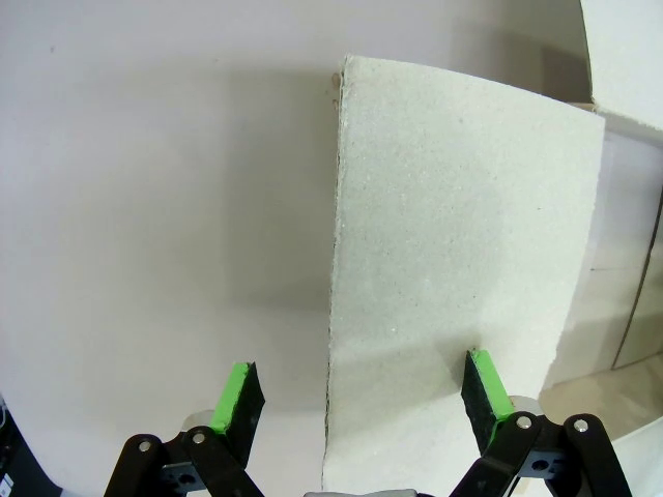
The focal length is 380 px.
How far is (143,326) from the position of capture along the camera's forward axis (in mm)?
250

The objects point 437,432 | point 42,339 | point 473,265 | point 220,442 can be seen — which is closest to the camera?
point 220,442

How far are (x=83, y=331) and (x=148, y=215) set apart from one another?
0.116 m

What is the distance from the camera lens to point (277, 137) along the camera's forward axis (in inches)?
8.63

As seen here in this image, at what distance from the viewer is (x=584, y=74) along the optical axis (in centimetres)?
22.4

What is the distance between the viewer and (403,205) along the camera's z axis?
11.4cm

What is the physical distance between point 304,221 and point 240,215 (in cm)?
4.1

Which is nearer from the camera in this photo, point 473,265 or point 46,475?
point 473,265

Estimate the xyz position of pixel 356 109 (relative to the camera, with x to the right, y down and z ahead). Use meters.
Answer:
(0.007, -0.042, 0.103)

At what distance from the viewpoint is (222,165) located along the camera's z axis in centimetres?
22.0

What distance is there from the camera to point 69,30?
17.3 cm

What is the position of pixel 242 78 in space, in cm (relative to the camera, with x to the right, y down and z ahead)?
(-5.3, -10.5, 20.4)

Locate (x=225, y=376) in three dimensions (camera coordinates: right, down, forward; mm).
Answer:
(-82, 94, 272)

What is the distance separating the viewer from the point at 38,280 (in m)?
0.227

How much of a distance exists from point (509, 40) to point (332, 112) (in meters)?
0.139

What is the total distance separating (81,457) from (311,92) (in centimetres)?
40.8

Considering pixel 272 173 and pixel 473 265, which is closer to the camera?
pixel 473 265

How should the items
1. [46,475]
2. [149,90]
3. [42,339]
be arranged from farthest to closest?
[46,475] > [42,339] > [149,90]

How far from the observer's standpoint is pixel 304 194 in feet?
0.766

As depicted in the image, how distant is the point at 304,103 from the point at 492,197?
13.9cm

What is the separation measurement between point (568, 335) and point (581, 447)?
0.930 feet

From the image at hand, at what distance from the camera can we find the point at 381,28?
203mm

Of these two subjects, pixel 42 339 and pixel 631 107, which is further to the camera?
pixel 42 339
